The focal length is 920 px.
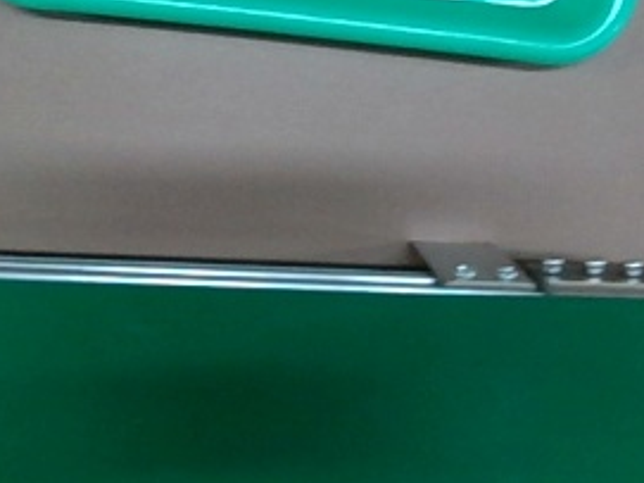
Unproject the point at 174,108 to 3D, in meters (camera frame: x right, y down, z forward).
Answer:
(-0.059, -0.054, 0.368)

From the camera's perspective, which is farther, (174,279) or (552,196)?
(552,196)

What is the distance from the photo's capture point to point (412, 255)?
0.383 meters

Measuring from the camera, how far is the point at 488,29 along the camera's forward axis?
0.345 meters

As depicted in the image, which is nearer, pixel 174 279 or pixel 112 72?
pixel 174 279

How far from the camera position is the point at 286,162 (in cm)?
37.3

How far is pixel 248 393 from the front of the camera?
1.051ft

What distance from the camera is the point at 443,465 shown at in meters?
0.329

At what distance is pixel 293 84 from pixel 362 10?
4.2cm

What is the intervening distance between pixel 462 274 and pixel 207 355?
92 mm

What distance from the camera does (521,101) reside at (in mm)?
371

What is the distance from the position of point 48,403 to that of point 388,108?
0.172 m

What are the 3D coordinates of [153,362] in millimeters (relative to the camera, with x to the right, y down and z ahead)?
(-58, 42, 317)

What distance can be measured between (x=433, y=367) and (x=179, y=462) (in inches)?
3.75

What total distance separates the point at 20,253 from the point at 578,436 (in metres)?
0.222

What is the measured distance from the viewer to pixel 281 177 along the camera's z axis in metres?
0.375

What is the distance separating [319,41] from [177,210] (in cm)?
9.0

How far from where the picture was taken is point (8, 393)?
1.043 ft

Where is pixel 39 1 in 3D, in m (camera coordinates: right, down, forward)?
(-0.105, -0.089, 0.334)

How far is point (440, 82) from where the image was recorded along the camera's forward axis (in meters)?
0.368

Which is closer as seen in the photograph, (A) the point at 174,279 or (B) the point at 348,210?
(A) the point at 174,279
